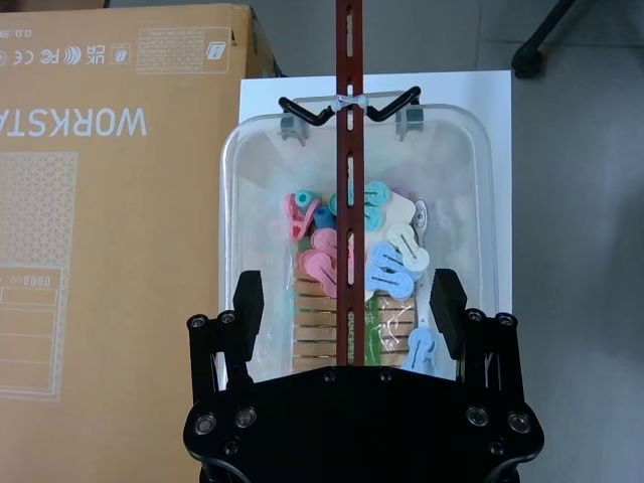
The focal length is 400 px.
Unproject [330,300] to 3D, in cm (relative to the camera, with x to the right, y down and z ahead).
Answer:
(1.1, 6.1, 41.2)

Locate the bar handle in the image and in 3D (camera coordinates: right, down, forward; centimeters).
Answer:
[349, 121], at (2.1, -8.6, 28.0)

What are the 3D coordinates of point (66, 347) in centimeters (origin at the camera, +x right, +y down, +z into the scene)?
(-33.1, 13.8, 51.0)

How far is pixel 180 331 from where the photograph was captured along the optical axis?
496 mm

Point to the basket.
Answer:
(458, 201)

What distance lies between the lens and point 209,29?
516 millimetres

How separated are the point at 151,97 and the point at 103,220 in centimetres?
17.5

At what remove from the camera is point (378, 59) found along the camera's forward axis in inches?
40.93

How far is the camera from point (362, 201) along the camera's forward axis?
0.885 ft

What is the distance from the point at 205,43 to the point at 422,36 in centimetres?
71.7

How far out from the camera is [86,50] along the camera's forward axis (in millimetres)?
532

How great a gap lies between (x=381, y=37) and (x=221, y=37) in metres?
0.658

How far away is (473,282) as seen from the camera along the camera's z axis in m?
0.288

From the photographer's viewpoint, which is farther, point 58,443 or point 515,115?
point 515,115

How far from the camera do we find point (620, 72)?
0.940m

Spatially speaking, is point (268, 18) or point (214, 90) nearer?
point (214, 90)

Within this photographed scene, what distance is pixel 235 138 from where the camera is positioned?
0.306 metres

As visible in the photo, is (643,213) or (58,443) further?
(643,213)

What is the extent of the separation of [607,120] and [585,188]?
0.562 ft
